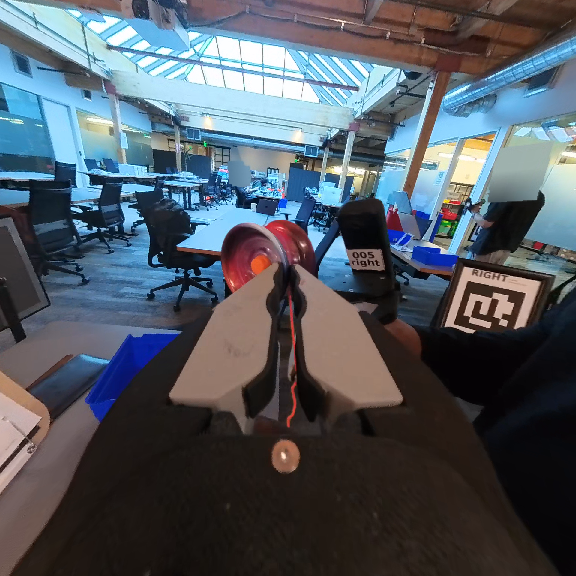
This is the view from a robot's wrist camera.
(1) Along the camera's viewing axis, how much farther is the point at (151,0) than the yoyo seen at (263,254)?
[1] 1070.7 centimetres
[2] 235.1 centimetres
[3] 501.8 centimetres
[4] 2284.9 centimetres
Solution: 2
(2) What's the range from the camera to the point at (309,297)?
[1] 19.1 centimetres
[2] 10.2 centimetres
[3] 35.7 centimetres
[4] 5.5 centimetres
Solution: 2
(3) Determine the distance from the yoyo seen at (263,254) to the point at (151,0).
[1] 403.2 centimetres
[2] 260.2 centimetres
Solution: 1
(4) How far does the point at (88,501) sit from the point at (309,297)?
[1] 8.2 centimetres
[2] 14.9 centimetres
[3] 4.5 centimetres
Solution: 1
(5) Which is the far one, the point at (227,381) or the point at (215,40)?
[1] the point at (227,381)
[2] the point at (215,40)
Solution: 2
